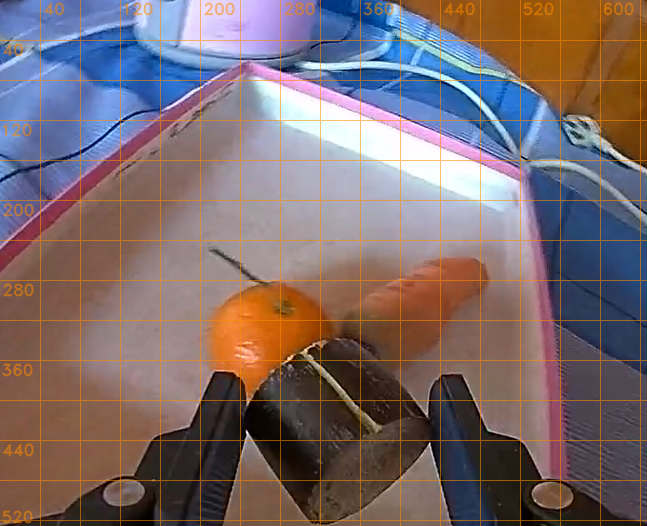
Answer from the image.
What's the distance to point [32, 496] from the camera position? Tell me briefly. Maybe 12.9 cm.
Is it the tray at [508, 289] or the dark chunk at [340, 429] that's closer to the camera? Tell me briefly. Looks like the dark chunk.
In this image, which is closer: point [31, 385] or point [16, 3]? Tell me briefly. The closer one is point [31, 385].
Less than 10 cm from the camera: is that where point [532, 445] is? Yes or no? No
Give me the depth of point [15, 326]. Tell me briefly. Looks like 16.2 cm.
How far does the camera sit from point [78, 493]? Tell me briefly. The depth is 13.5 cm.
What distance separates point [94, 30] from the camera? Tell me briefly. Estimated at 38.7 cm.
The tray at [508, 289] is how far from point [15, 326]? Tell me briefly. Somewhere around 21.7 cm.
